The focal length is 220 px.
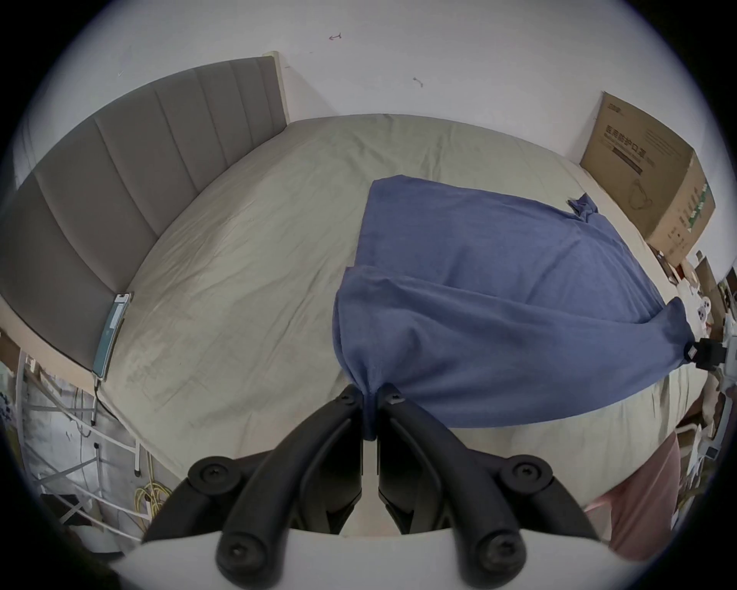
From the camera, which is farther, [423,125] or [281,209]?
[423,125]

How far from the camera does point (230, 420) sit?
15.1cm

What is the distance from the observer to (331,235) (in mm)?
272

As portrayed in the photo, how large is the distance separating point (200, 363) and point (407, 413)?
22.1 cm

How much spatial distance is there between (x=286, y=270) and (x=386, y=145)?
1.430 ft

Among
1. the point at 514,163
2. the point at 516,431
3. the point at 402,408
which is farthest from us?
the point at 514,163

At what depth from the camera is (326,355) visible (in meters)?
0.187

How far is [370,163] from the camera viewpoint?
0.394 meters

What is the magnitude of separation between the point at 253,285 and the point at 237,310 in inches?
1.41

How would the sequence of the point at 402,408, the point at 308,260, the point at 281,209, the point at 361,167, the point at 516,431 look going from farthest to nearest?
1. the point at 361,167
2. the point at 281,209
3. the point at 308,260
4. the point at 516,431
5. the point at 402,408

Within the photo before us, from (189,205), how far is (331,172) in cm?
36.1

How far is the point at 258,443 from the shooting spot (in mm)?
143

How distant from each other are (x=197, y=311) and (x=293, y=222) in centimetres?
17.8

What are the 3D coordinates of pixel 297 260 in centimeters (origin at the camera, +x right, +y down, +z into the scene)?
(-8.6, -4.2, 25.0)

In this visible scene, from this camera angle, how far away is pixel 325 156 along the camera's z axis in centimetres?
42.9

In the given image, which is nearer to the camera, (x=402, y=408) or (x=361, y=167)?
(x=402, y=408)

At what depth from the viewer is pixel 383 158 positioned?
0.410 meters

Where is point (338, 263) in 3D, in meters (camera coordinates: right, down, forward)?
(-0.035, -0.037, 0.245)

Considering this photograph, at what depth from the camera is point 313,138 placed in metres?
0.530

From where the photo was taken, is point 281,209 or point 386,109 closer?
point 281,209

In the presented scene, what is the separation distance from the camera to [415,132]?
1.760ft

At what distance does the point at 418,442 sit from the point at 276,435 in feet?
0.473

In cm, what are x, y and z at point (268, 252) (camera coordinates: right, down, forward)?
(-13.1, -5.6, 26.1)
